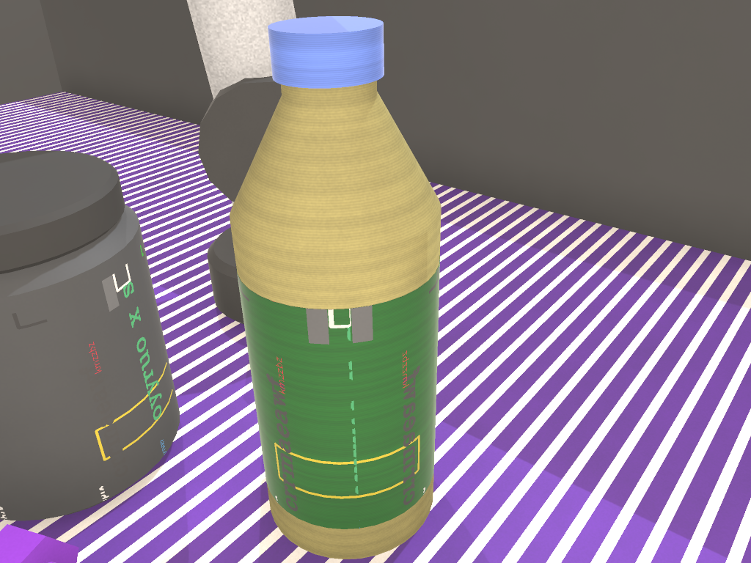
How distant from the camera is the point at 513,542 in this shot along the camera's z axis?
232mm

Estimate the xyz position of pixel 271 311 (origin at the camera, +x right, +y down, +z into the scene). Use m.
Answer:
(-0.029, 0.008, 0.186)

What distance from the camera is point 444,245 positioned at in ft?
1.44

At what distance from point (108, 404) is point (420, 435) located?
0.11 metres

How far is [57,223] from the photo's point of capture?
7.98 inches

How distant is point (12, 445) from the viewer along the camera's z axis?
0.22m

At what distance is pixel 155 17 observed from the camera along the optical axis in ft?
2.25

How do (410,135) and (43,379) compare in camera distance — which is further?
(410,135)

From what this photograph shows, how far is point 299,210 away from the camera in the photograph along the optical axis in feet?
0.56

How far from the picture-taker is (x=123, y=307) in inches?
9.01

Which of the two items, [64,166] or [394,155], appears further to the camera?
[64,166]

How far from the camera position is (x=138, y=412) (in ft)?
0.81

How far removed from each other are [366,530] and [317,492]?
2.3 centimetres

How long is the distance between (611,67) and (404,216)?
30.5cm

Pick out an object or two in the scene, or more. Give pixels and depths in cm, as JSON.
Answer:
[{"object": "bottle", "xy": [339, 297], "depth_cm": 17.7}]

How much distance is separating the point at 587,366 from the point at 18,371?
0.791 ft

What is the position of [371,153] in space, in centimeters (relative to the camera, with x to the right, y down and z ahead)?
(-0.1, -3.3, 17.4)

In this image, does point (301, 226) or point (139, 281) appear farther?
point (139, 281)
